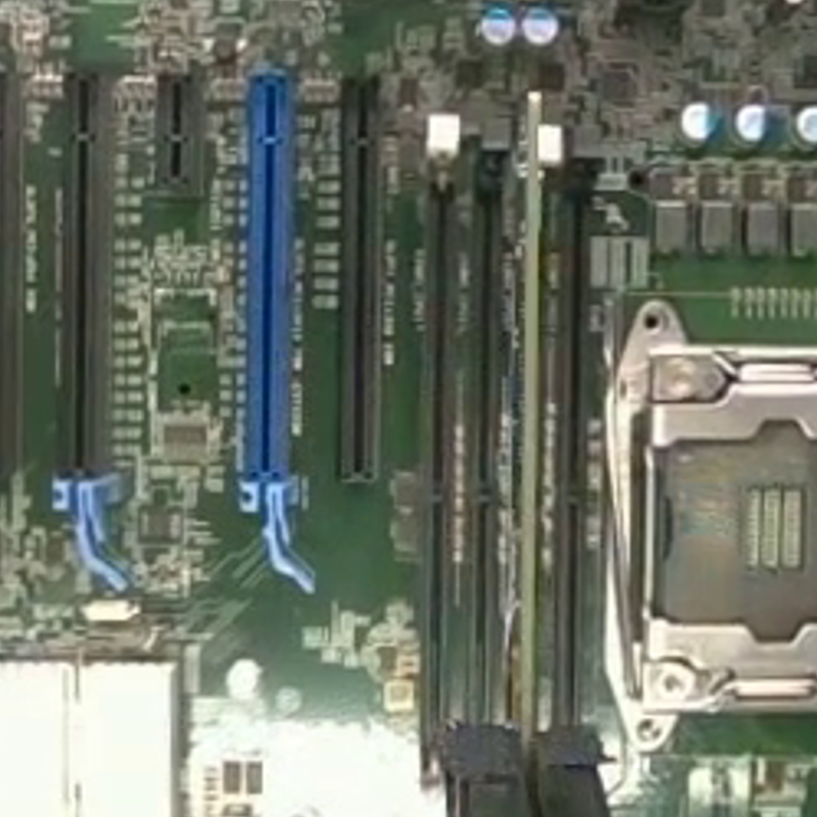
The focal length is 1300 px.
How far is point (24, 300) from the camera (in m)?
0.291
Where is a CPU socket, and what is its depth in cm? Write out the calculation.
Pixel: (775, 582)
Endpoints: (779, 349), (779, 710)
Span in pixels = 710 - 349 = 361 px
True span ≈ 8.3 cm
Distance = focal length · true span / span in pixels = 1300 · 8.3 / 361 = 29.9 cm
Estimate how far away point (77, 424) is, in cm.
29.0
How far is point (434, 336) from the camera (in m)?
0.294
